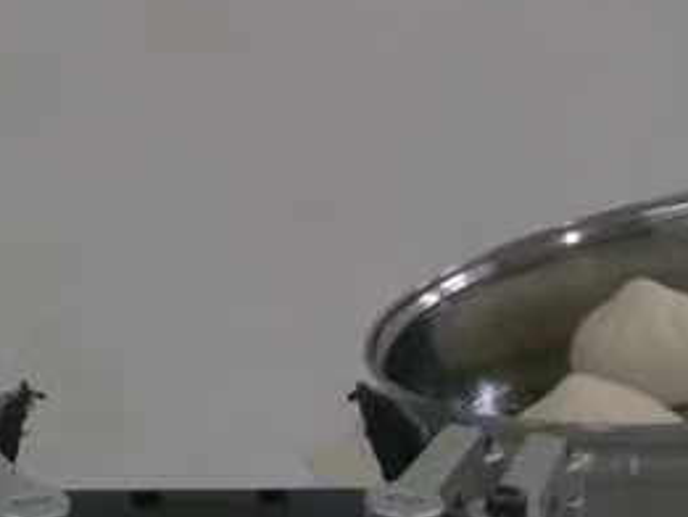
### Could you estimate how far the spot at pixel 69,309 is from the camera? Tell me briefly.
The distance from the camera to the spot at pixel 69,309 is 60.7cm.

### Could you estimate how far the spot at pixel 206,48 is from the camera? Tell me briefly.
The distance from the camera to the spot at pixel 206,48 is 59.5cm.

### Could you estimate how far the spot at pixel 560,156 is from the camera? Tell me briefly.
The distance from the camera to the spot at pixel 560,156 is 68.8cm.

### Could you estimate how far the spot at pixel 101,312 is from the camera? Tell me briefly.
The distance from the camera to the spot at pixel 101,312 is 61.4cm.

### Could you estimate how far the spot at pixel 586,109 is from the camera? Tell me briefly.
The distance from the camera to the spot at pixel 586,109 is 68.6cm.

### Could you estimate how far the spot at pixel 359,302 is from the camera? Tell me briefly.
The distance from the camera to the spot at pixel 359,302 is 66.8cm.

